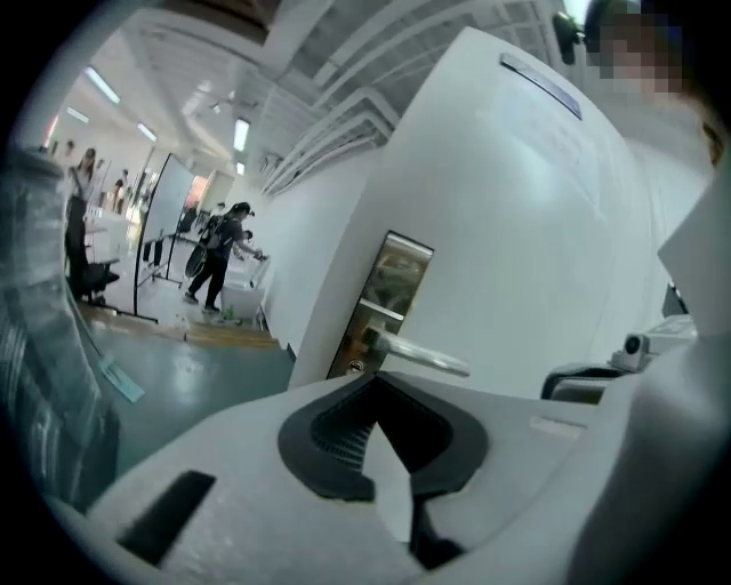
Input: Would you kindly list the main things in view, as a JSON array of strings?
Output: ["white door", "metal door handle", "lock plate", "black gripper jaws", "person with a backpack", "whiteboard on a stand", "ceiling lights", "ceiling pipes", "wooden-edged step"]
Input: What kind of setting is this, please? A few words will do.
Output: Indoors, by a door to a bright workspace
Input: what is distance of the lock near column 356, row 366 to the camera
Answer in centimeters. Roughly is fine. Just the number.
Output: 22
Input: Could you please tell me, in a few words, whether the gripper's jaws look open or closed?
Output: Closed, or nearly so, at the tips
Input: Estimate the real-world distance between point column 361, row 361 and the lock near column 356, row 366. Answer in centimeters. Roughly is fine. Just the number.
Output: 1
